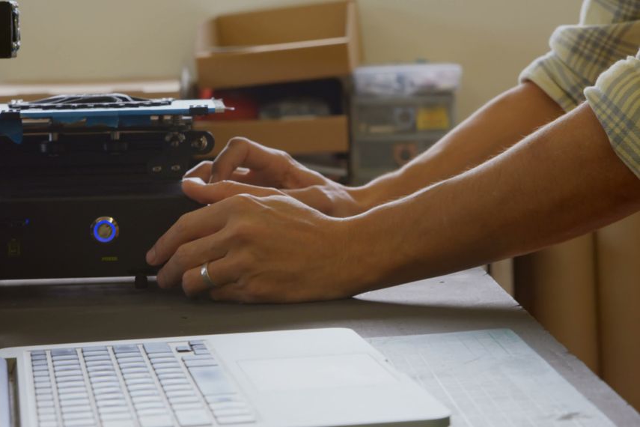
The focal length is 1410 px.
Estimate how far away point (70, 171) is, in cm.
104.0
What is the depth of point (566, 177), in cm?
89.7
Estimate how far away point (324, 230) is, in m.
0.952
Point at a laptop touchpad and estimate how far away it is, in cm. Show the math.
Pixel: (317, 372)
Opposite edges: (245, 372), (389, 372)
Span in pixels = 389 - 245 = 144 px
Real span ≈ 8.0 cm
Distance = focal length × real span / span in pixels = 1410 × 8.0 / 144 = 78.3 cm
